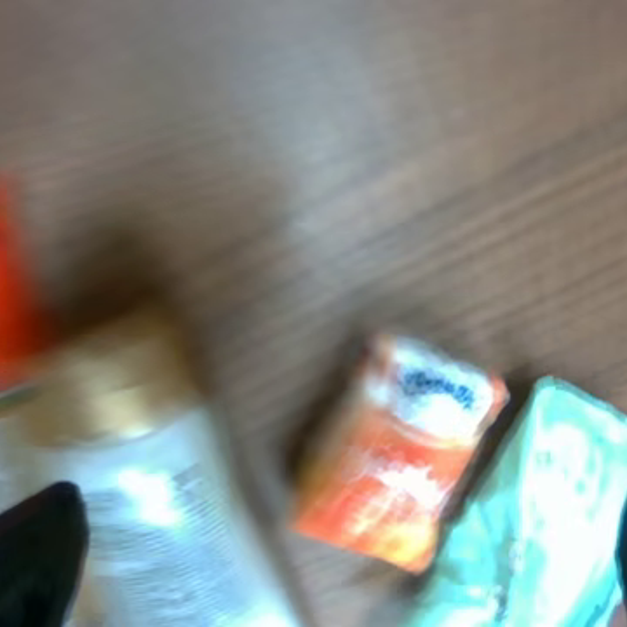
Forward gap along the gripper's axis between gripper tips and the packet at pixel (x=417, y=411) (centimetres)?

7.5cm

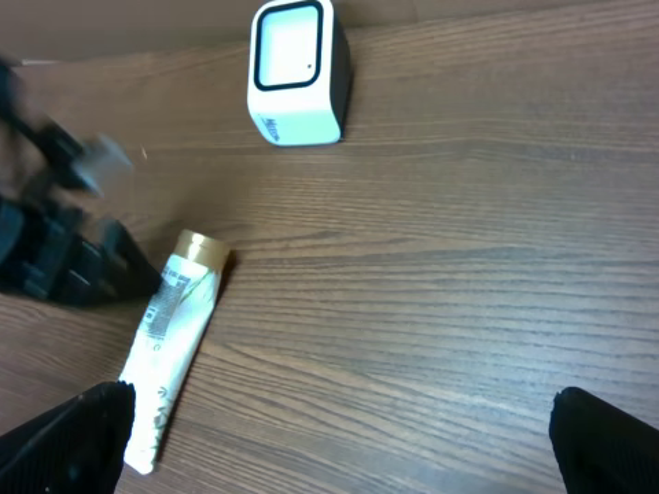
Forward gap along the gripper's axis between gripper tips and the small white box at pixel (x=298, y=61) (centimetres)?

38.4cm

